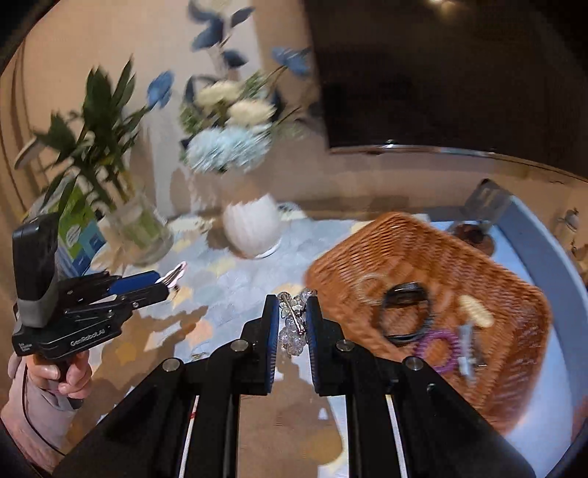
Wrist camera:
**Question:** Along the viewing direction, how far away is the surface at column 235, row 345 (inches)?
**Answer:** 3.1

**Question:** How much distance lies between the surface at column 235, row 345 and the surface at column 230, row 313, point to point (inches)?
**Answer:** 9.7

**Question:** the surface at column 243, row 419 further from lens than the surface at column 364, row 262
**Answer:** Nope.

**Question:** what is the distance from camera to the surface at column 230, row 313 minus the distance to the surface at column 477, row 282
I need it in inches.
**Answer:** 3.5

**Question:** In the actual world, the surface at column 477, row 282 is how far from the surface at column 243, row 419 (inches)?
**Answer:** 12.9

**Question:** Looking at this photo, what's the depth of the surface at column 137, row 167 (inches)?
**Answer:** 17.0

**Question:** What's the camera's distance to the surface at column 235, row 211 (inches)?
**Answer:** 12.8

